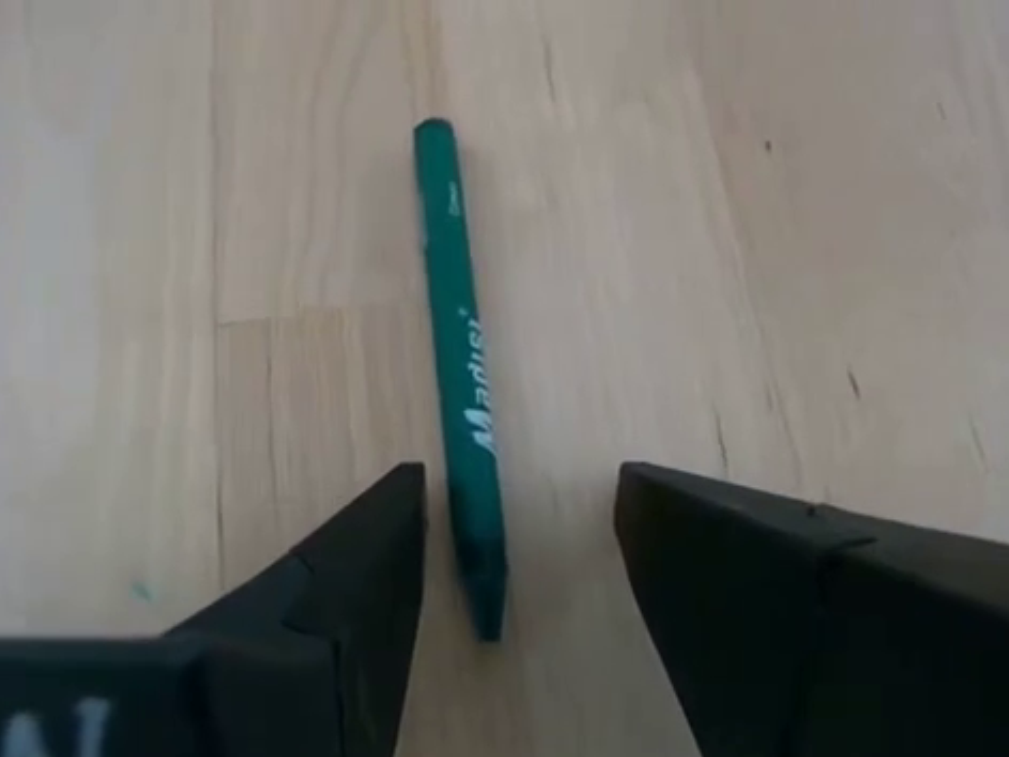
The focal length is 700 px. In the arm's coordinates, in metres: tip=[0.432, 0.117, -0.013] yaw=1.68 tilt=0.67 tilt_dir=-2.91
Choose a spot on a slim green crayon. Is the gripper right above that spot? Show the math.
Slim green crayon: pixel (460, 364)
Going straight down, the gripper lands at: (533, 503)
Offset right in the picture: about -0.012 m
Offset up in the picture: about 0.021 m
Picture right, in the arm's axes = (cos(yaw), sin(yaw)) = (cos(1.68), sin(1.68)) = (-0.109, 0.994)
Picture up, in the arm's axes = (-sin(yaw), cos(yaw)) = (-0.994, -0.109)
Move = offset right * picture right + offset up * picture up = -0.012 * (-0.109, 0.994) + 0.021 * (-0.994, -0.109) = (-0.020, -0.014) m
Target = tip + move = (0.432, 0.117) + (-0.020, -0.014) = (0.412, 0.103) m
Distance to move = sqrt((-0.020)^2 + (-0.014)^2) = 0.024 m
Lined up (within 0.02 m)? 0.024 >= 0.02, so no
